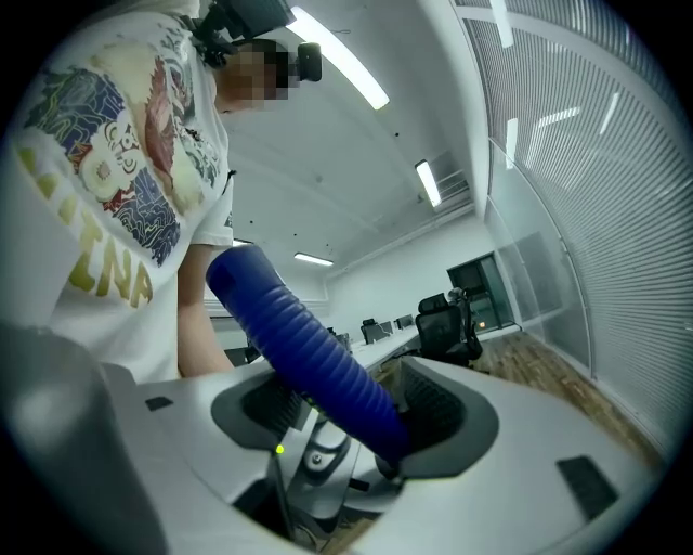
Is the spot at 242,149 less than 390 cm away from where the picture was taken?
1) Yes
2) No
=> 1
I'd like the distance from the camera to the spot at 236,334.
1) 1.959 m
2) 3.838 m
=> 2
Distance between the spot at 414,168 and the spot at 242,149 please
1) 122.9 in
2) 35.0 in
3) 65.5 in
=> 1
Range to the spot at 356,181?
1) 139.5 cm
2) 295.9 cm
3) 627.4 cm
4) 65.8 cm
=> 2
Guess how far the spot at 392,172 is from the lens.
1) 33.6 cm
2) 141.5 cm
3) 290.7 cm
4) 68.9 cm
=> 3
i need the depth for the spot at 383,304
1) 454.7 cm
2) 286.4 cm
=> 1
